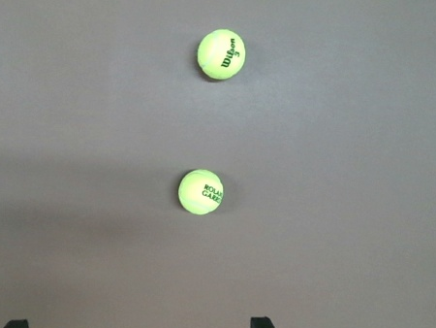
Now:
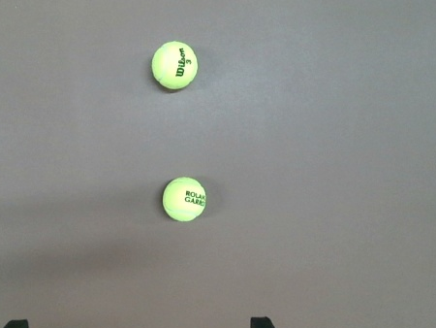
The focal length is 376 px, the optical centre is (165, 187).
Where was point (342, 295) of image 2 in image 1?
[334, 319]
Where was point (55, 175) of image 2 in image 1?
[76, 140]
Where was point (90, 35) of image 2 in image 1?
[141, 5]
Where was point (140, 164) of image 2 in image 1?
[164, 147]
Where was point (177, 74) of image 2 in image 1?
[223, 64]
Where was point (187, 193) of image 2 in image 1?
[206, 187]
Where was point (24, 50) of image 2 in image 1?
[71, 6]
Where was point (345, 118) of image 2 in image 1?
[379, 145]
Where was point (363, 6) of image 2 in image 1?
[427, 34]
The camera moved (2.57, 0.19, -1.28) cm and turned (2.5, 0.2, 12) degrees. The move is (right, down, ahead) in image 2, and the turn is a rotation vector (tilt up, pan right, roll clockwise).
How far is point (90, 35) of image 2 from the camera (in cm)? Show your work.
Match in image 1: (141, 5)
Lens distortion: small
Corrected for the turn = (141, 5) rotated by (-2.5, -0.2, -12) degrees = (105, 34)
Disparity in x = 105 - 90 = 15 px
Pixels from centre = 105 - 165 = -60 px
Depth = (focal length * move right - pixels from centre * move ahead) / disparity = (376 * 2.57 - (-60) * (-1.28)) / 15 = (966.32 - 76.8) / 15 = 889.52 / 15 = 59.3 cm
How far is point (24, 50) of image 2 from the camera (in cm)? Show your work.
Match in image 1: (71, 6)
Lens distortion: small
Corrected for the turn = (71, 6) rotated by (-2.5, -0.2, -12) degrees = (38, 49)
Disparity in x = 38 - 24 = 14 px
Pixels from centre = 38 - 165 = -127 px
Depth = (focal length * move right - pixels from centre * move ahead) / disparity = (376 * 2.57 - (-127) * (-1.28)) / 14 = (966.32 - 162.56) / 14 = 803.76 / 14 = 57.4 cm
